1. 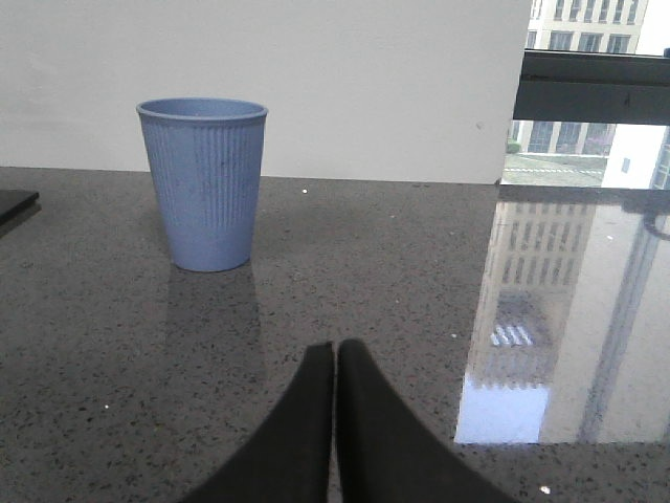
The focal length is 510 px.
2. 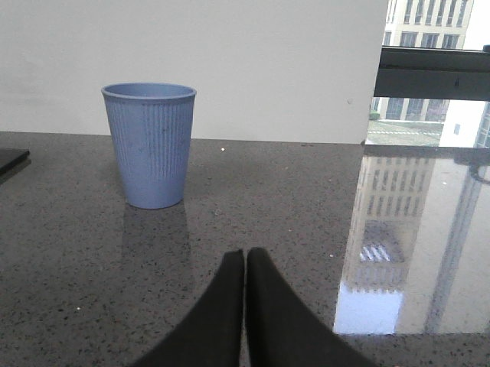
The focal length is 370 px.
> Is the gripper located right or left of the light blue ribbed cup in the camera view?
right
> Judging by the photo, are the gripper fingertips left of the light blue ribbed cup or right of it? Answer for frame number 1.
right
